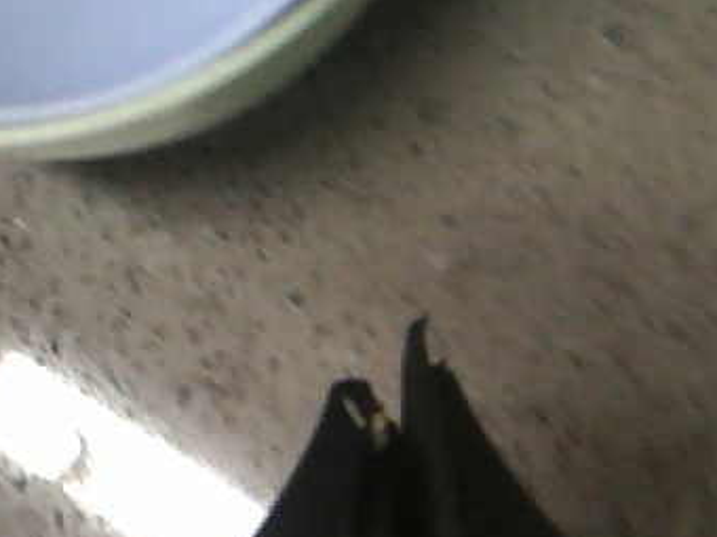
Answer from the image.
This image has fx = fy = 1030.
[request] So how far away from us is the surface at [644, 9] in this picture in inches?
[reply] Looks like 7.6 inches.
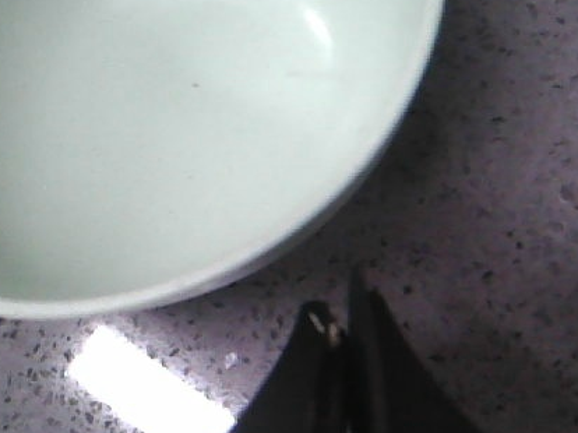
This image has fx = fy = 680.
[request] So how far away from us is the surface at [556, 418] in this picture in inches?
[reply] Looks like 5.5 inches.
